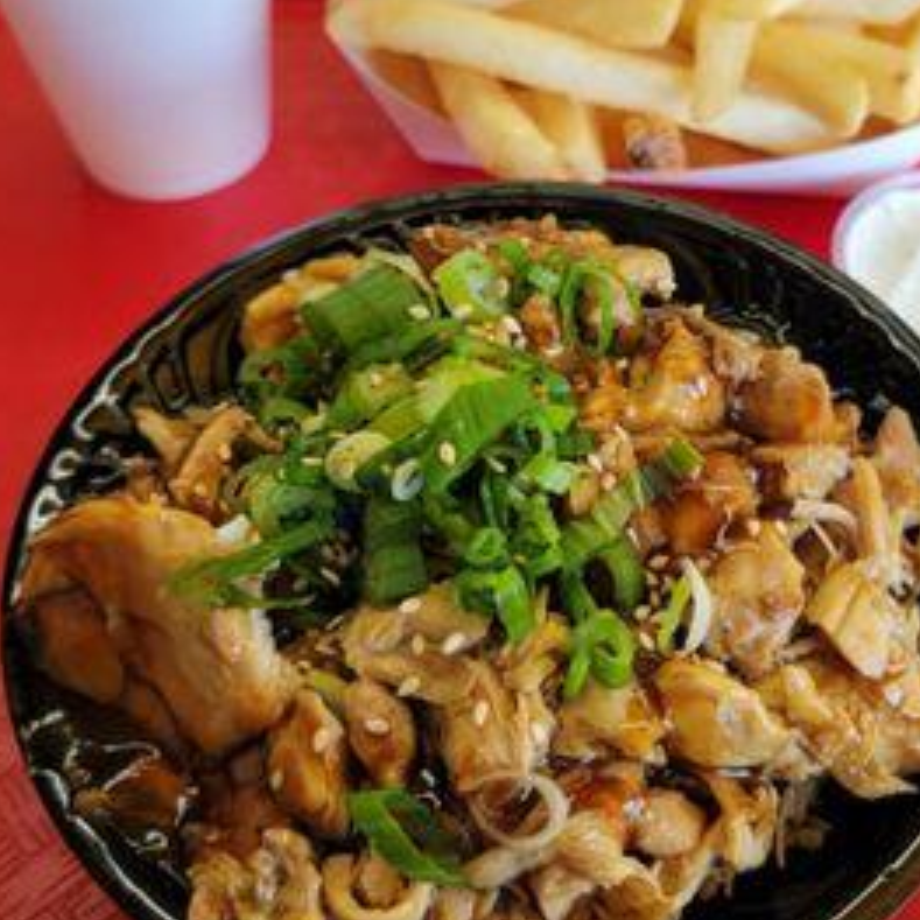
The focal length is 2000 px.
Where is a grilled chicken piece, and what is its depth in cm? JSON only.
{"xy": [152, 620], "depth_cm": 31.4}
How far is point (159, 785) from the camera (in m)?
0.316
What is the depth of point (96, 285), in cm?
42.8
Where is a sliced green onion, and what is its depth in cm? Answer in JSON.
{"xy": [407, 837], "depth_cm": 30.7}
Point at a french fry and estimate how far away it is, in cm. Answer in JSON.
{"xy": [561, 64], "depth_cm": 42.7}
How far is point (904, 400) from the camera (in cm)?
36.1
